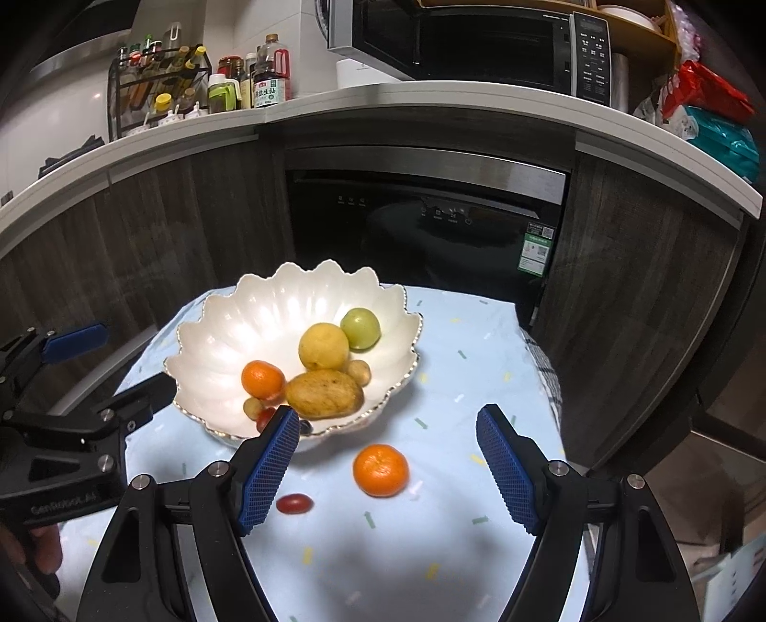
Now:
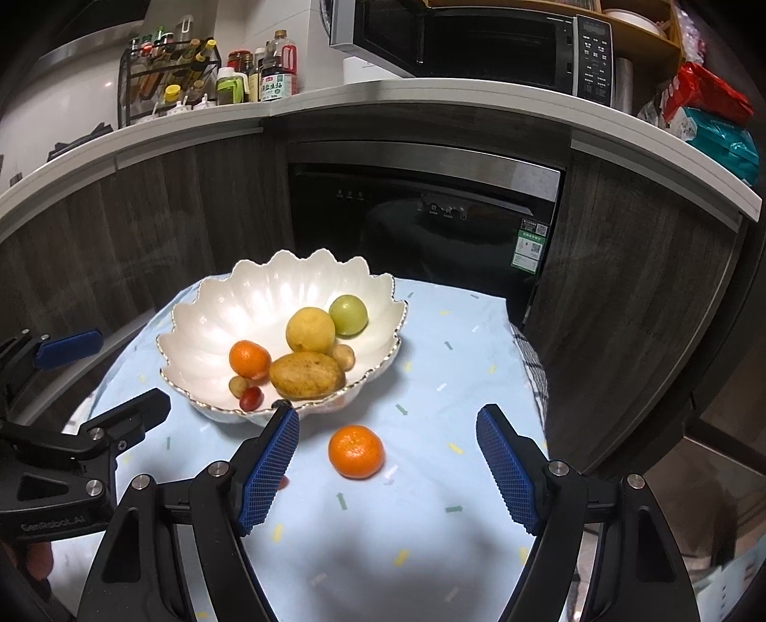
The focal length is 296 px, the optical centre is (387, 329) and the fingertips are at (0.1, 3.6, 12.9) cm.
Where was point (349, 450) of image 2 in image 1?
[376, 470]
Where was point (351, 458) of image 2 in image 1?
[377, 477]
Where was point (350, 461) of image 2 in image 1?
[377, 481]
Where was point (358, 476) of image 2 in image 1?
[385, 494]
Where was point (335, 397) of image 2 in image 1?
[359, 420]
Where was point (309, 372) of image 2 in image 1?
[327, 392]
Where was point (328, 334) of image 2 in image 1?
[343, 350]
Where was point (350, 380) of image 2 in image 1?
[369, 397]
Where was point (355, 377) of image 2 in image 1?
[375, 394]
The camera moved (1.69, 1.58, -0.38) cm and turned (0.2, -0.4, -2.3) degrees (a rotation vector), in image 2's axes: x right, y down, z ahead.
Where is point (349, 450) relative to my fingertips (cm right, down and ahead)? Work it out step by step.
Match in image 1: (376, 470)
Lens distortion: small
With the camera's turn undone = (376, 470) rotated by (-0.2, 0.4, 2.3) degrees = (372, 471)
Disparity in x = 372 - 349 = 23 px
Pixels from centre = 372 - 387 = -15 px
Depth = (focal length · move right - pixels from centre · move ahead) / disparity = (296 · 1.69 - (-15) · (-0.38)) / 23 = (500.24 - 5.7) / 23 = 494.54 / 23 = 21.5 cm
Right of the camera ≈ -2.9 cm
Down from the camera ≈ 9.4 cm
Offset = (right, down, depth) - fingertips = (-2.9, 9.4, 21.5) - (0.1, 3.6, 12.9) = (-3.0, 5.8, 8.6) cm
Between the fingers? no
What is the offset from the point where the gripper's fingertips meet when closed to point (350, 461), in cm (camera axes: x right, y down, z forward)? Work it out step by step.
Match in image 1: (377, 481)
Lens distortion: small
With the camera's turn undone = (377, 481) rotated by (-0.2, 0.4, 2.3) degrees = (373, 482)
Disparity in x = 373 - 350 = 23 px
Pixels from centre = 373 - 387 = -14 px
Depth = (focal length · move right - pixels from centre · move ahead) / disparity = (296 · 1.69 - (-14) · (-0.38)) / 23 = (500.24 - 5.32) / 23 = 494.92 / 23 = 21.5 cm
Right of the camera ≈ -2.9 cm
Down from the camera ≈ 10.4 cm
Offset = (right, down, depth) - fingertips = (-2.9, 10.4, 21.5) - (0.1, 3.6, 12.9) = (-3.0, 6.8, 8.6) cm
Between the fingers? no
